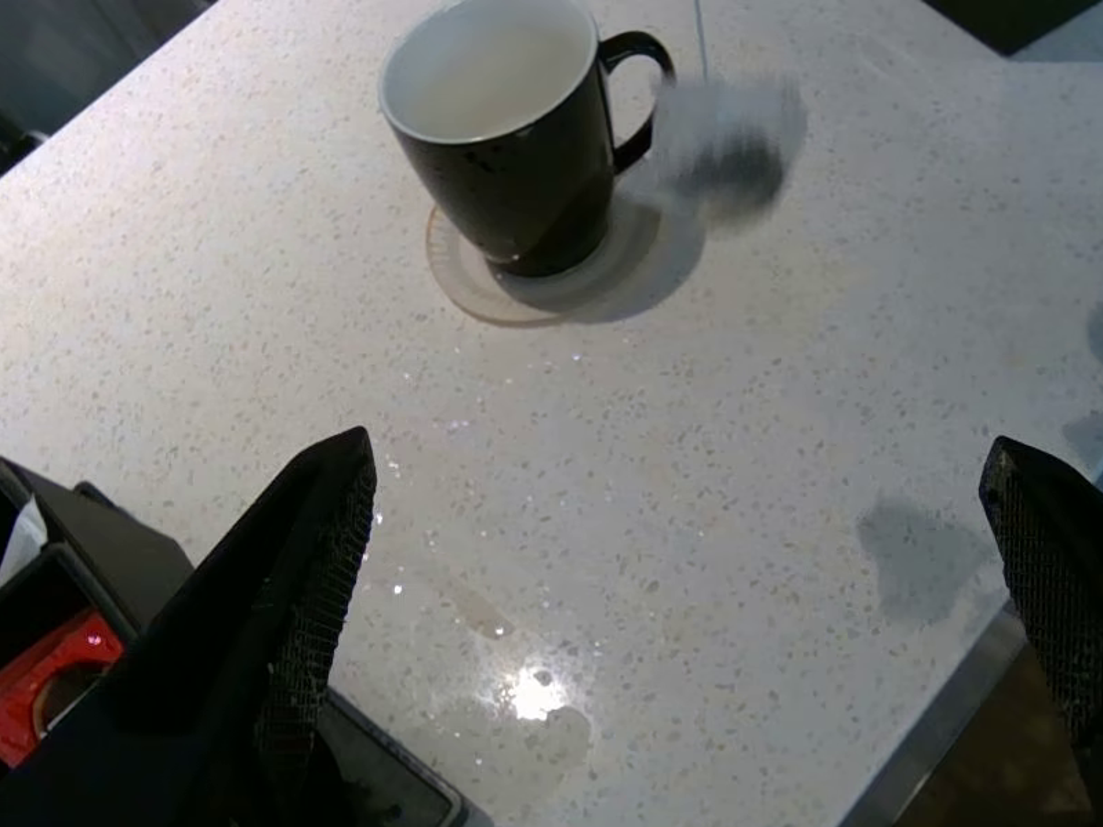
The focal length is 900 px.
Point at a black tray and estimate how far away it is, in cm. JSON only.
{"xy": [385, 813], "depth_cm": 32.7}
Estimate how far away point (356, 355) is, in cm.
43.0
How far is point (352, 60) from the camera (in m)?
0.528
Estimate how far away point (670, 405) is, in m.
0.384
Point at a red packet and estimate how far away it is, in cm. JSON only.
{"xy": [32, 677], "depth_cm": 30.7}
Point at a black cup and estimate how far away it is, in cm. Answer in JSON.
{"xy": [501, 124], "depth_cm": 35.6}
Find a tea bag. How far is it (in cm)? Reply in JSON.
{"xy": [721, 131], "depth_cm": 44.7}
